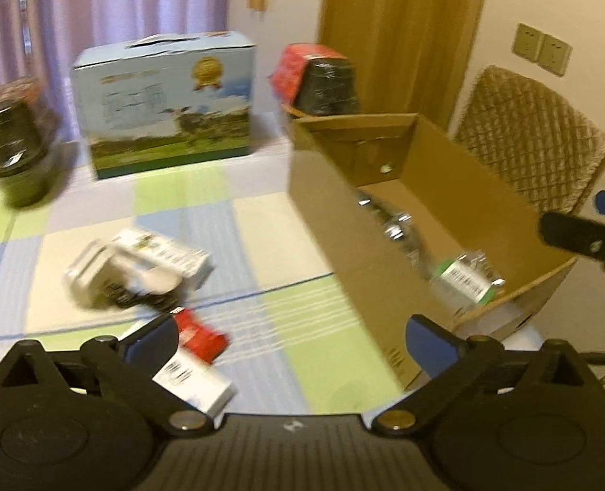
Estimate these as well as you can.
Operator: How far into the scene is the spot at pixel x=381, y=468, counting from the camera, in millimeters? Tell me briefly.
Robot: Estimated at 49mm.
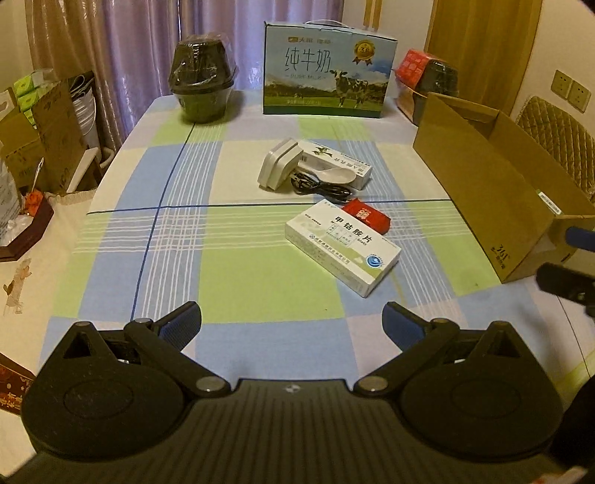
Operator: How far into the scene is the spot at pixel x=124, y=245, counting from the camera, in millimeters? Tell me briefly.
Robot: Estimated at 305mm.
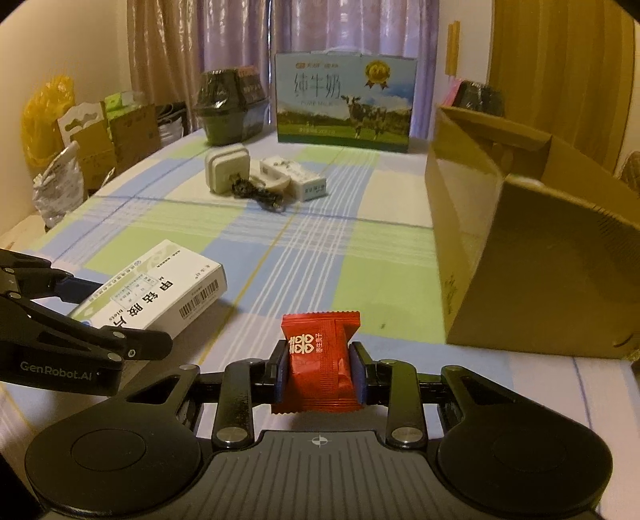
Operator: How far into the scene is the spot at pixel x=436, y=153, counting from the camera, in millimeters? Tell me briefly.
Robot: Estimated at 338mm.
